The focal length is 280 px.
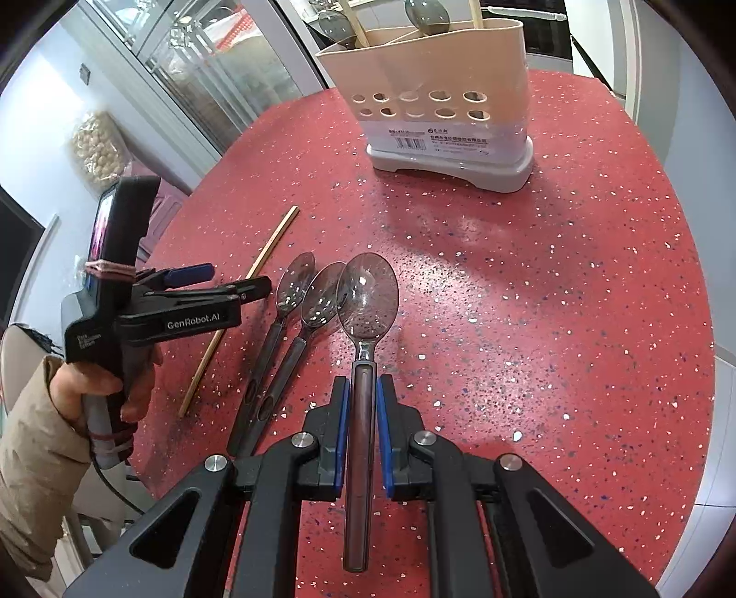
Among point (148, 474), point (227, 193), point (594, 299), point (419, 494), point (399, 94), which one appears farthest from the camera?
point (227, 193)

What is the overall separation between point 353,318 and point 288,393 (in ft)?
0.273

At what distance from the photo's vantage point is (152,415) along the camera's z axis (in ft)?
0.768

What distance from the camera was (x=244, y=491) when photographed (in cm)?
6.0

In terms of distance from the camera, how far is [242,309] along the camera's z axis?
23.8 cm

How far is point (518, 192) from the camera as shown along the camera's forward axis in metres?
0.178

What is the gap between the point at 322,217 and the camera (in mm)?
249

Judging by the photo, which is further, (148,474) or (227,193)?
(227,193)

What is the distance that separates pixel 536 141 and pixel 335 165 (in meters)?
0.216

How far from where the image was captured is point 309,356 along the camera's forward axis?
0.614 feet

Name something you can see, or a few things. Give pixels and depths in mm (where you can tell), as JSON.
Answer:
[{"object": "clear spoon", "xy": [368, 294]}, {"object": "beige utensil holder", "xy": [437, 96], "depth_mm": 140}]

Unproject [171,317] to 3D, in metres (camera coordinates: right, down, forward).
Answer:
(-0.112, 0.003, 0.140)

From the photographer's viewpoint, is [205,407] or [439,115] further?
[205,407]

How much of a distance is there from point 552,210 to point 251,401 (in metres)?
0.259

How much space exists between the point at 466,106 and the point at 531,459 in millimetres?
207

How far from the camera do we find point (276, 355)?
0.200 metres

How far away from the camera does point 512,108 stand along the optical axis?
12.3 centimetres

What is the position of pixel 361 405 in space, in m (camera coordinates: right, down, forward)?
(0.000, 0.036, 0.108)
